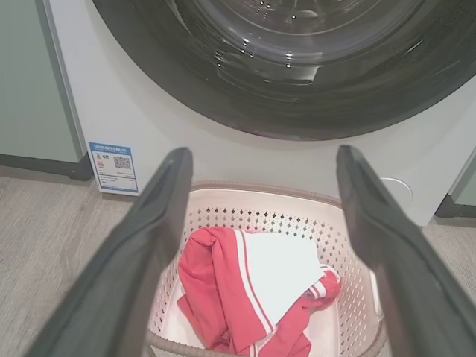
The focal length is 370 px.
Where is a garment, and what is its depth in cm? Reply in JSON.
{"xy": [257, 281], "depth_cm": 49.3}
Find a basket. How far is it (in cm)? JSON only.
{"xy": [254, 208], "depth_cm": 57.5}
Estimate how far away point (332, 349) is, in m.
0.519
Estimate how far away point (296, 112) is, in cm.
49.3
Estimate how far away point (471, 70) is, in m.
0.437
